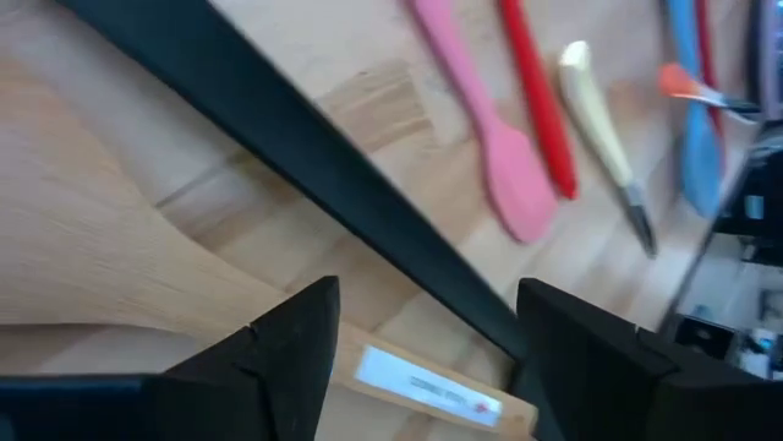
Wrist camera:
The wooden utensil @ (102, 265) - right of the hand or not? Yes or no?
No
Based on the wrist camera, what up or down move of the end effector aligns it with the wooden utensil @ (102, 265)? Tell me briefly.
The wooden utensil @ (102, 265) is 1.4 cm up.
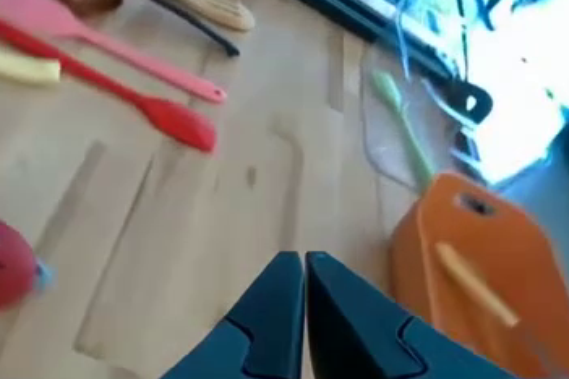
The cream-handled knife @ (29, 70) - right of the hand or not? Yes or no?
No
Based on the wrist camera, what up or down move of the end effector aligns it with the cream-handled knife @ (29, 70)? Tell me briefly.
The cream-handled knife @ (29, 70) is 0.2 cm up.
